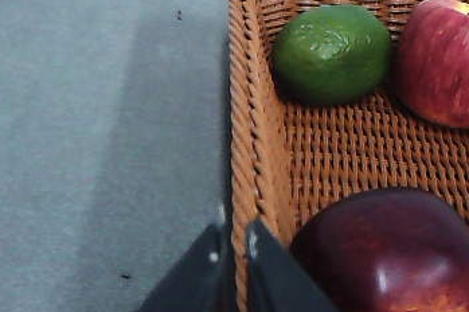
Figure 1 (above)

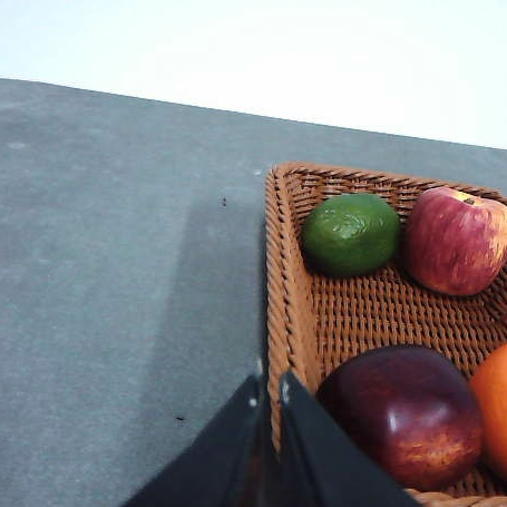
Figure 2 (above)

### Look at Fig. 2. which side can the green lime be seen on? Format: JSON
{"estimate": "right"}

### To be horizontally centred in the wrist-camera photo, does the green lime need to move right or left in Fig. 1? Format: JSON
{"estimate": "left"}

